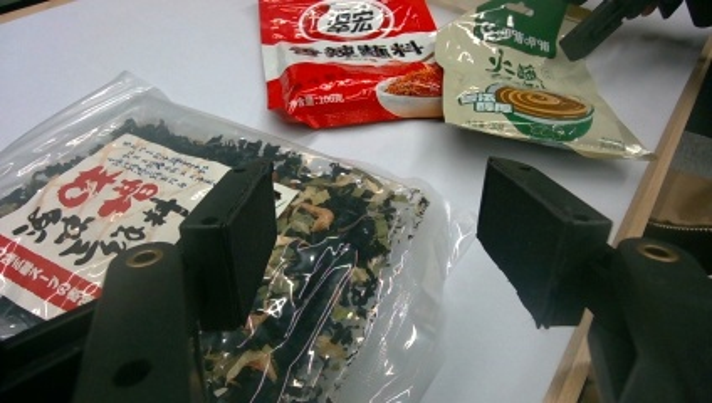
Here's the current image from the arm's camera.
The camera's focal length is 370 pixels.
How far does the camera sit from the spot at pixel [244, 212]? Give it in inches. 3 in.
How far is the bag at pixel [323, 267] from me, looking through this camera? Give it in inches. 6 in.
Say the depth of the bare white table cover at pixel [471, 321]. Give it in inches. 7 in.
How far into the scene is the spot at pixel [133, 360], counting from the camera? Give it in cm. 5 cm.
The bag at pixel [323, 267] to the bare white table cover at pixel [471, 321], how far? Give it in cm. 7 cm.
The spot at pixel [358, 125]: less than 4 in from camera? No.
